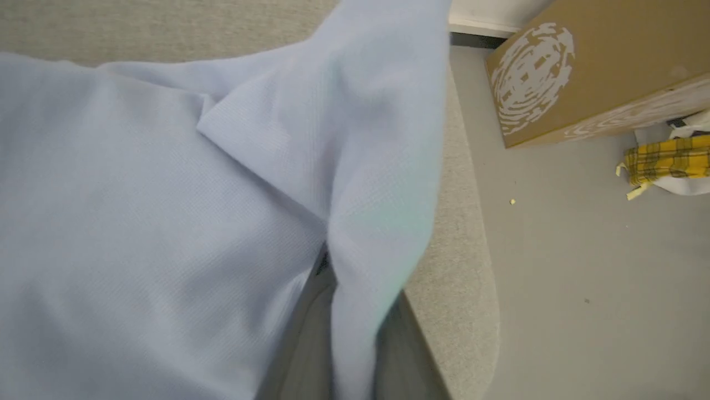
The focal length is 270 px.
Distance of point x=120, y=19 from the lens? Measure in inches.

5.5

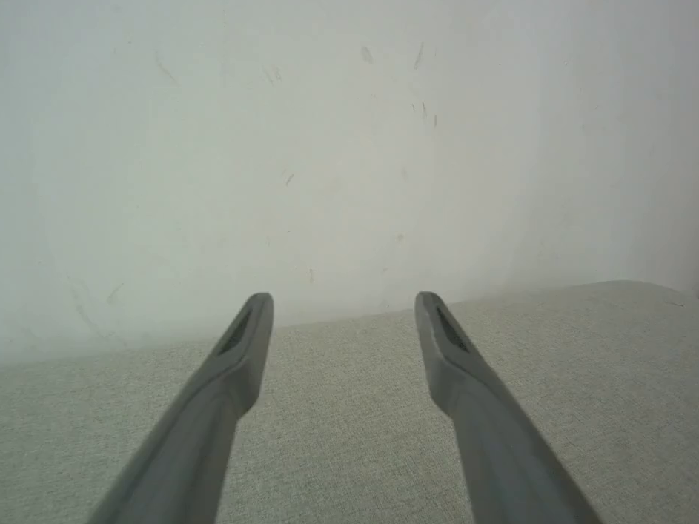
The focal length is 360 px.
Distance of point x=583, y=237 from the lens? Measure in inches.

25.2

